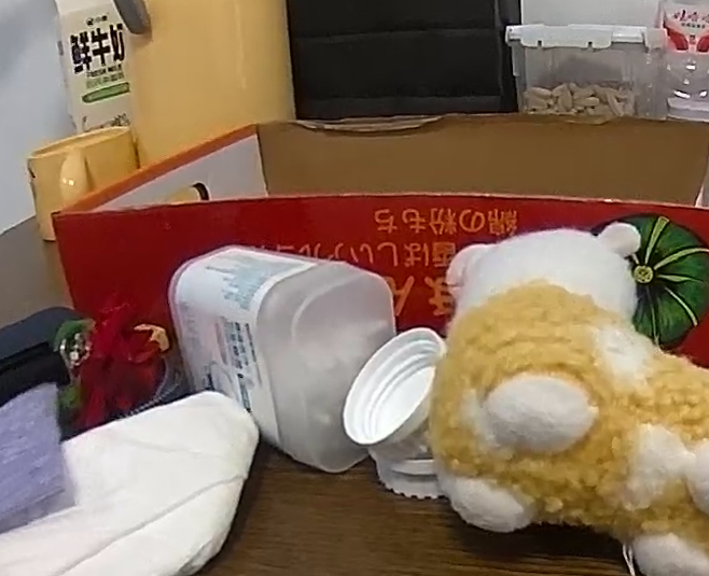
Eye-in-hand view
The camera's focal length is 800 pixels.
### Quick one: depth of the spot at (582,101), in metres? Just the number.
0.640

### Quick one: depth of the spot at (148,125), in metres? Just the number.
0.652

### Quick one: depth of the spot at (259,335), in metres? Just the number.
0.256

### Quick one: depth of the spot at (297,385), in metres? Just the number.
0.256

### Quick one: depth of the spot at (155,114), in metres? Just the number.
0.644

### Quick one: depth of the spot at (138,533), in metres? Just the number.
0.225

